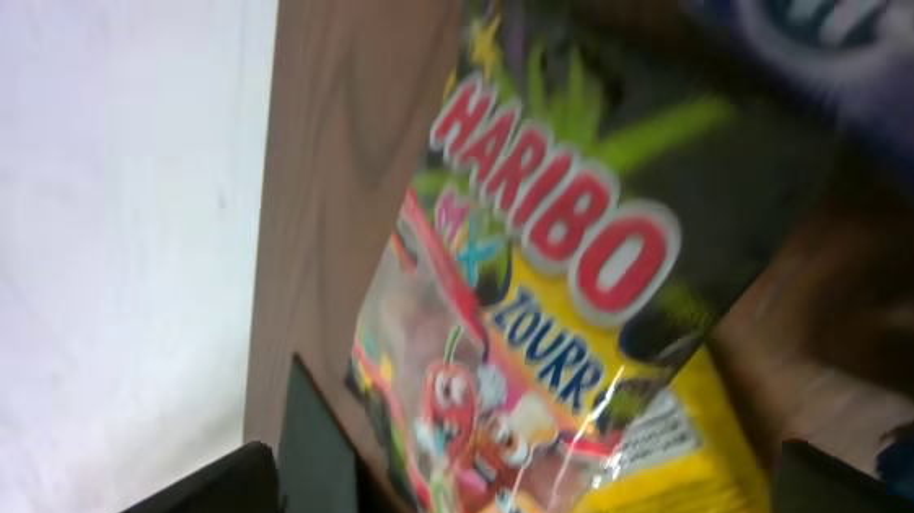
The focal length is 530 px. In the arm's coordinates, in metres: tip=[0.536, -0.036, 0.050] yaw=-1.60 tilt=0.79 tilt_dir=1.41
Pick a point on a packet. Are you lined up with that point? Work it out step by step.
Packet: pixel (613, 188)
Going straight down, the gripper lands at: (580, 442)
Gap right in the picture ≈ -0.006 m (as if seen from straight overhead; perspective puts the point's pixel right of the landing spot)
Gap up in the picture ≈ 0.049 m
Picture right, in the arm's axes = (cos(yaw), sin(yaw)) = (cos(-1.60), sin(-1.60)) = (-0.029, -1.000)
Picture up, in the arm's axes = (-sin(yaw), cos(yaw)) = (1.000, -0.029)
Move = gap right × picture right + gap up × picture up = -0.006 × (-0.029, -1.000) + 0.049 × (1.000, -0.029) = (0.049, 0.005) m
Goal = tip + move = (0.536, -0.036) + (0.049, 0.005) = (0.585, -0.031) m
Distance to move = √(0.049² + 0.005²) = 0.049 m
Lined up (within 0.02 m)? 0.049 ≥ 0.02, so no
